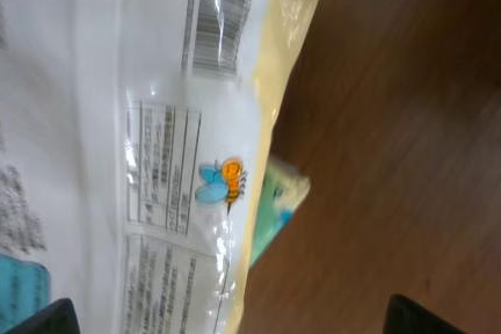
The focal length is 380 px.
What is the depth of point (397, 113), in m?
0.178
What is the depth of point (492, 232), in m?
0.199
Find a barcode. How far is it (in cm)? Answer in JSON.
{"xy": [229, 19], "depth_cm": 9.5}
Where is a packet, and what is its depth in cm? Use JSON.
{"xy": [106, 79], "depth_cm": 10.0}
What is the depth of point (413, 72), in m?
0.174
